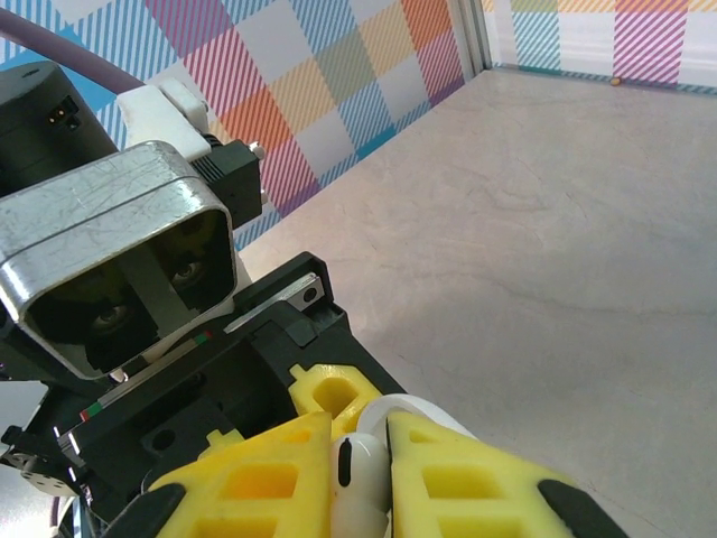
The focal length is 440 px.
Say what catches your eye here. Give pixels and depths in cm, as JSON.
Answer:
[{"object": "white earbud", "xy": [359, 493], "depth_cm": 7.9}]

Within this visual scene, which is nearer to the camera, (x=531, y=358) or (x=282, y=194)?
(x=531, y=358)

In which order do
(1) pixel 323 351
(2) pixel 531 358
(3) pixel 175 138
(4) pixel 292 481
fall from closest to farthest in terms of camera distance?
(4) pixel 292 481 < (3) pixel 175 138 < (1) pixel 323 351 < (2) pixel 531 358

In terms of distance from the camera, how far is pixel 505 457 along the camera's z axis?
7.0 centimetres

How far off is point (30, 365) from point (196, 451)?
16.4 centimetres

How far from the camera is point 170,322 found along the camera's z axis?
10.6 centimetres

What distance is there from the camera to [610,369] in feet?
1.139

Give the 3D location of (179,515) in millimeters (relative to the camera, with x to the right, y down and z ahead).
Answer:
(-22, 32, 57)

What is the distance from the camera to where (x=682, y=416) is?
1.005 ft

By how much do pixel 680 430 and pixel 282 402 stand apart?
0.306m

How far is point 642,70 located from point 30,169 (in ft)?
2.330

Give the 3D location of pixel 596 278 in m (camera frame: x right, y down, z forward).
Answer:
(0.226, 0.007, 0.407)

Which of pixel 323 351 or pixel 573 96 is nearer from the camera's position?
pixel 323 351

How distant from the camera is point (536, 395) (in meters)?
0.356

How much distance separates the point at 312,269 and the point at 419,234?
396 millimetres

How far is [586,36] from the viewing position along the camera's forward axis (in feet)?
2.053

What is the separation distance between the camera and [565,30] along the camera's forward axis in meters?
0.647

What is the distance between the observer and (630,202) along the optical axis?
45.2cm
